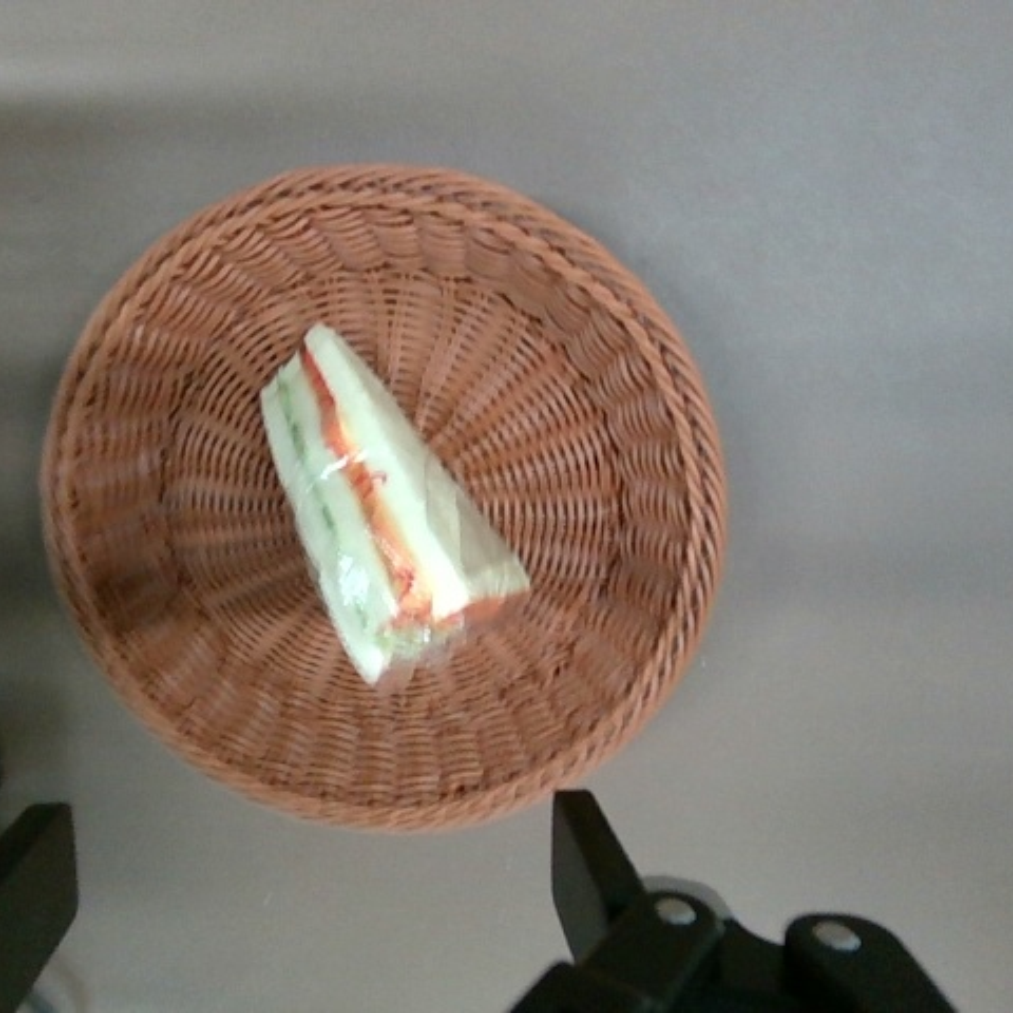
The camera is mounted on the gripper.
(1) will need to grip the round reddish-brown wicker basket seen at (x=136, y=317), how wide is it
1. 58.0 centimetres
2. 28.9 centimetres
3. 116.4 centimetres
4. 233.5 centimetres
Solution: 2. 28.9 centimetres
(2) How far back from the lens is the round reddish-brown wicker basket seen at (x=136, y=317)?
1. 16.0 centimetres
2. 33.6 centimetres
Solution: 2. 33.6 centimetres
(3) Estimate the distance from the camera to the sandwich seen at (x=380, y=507).
1. 7.9 centimetres
2. 12.2 centimetres
3. 18.9 centimetres
4. 29.3 centimetres
Solution: 4. 29.3 centimetres
